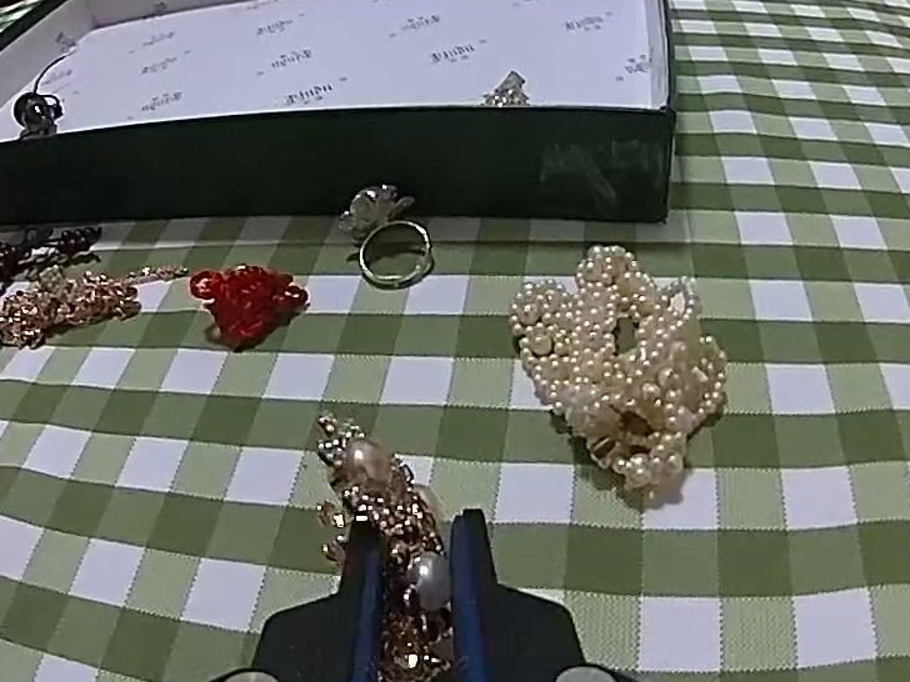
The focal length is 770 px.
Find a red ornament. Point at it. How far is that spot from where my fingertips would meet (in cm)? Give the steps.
Where the fingertips would meet: at (417, 567), depth ≈ 12.9 cm
Red ornament: at (253, 300), depth ≈ 18.8 cm
Forward = object depth - fingertip depth = 18.8 - 12.9 = 5.9 cm
Right of the fingertips ≈ -4.0 cm
Down from the fingertips ≈ -5.0 cm
Straight-line distance = √(forward² + right² + down²) = √(5.9² + (-4.0)² + (-5.0)²) = 8.7 cm
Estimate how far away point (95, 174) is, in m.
0.229
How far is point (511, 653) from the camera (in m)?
0.082
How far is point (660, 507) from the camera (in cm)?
14.0
